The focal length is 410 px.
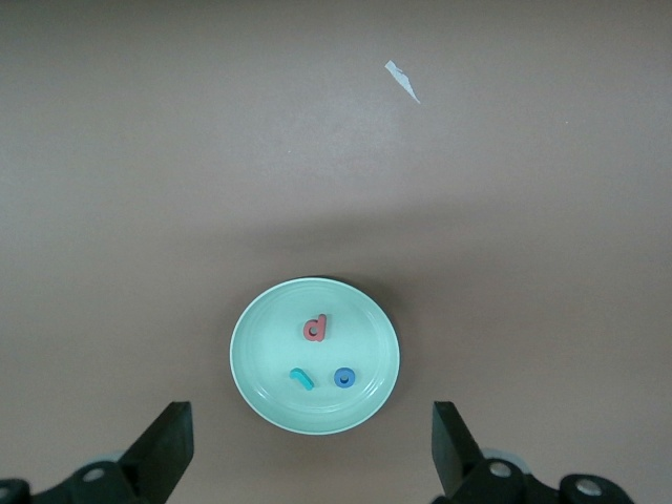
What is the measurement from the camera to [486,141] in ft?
1.462

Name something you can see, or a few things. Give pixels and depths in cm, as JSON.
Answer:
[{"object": "white scrap", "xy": [403, 81], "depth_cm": 43.5}, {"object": "green plate", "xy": [263, 358], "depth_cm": 49.8}]

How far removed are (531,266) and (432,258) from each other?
0.383 feet

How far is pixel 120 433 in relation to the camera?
53.3cm

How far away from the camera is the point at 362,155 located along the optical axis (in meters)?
0.453

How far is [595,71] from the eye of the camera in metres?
0.428

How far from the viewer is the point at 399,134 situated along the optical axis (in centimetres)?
44.7

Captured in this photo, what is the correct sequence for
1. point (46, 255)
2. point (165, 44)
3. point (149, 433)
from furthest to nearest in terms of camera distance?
point (46, 255) → point (165, 44) → point (149, 433)

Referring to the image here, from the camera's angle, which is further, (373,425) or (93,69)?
(373,425)

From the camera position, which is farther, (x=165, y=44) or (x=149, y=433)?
(x=165, y=44)

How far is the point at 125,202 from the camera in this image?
1.543ft

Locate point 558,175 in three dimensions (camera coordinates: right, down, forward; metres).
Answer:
(0.244, -0.090, 0.451)

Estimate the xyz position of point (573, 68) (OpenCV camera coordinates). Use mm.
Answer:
(249, -199, 428)

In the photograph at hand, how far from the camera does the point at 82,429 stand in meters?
0.534

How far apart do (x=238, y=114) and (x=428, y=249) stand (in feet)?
0.858

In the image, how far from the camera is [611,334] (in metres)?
0.485

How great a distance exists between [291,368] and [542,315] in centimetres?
30.9

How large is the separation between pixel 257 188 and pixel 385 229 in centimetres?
15.3
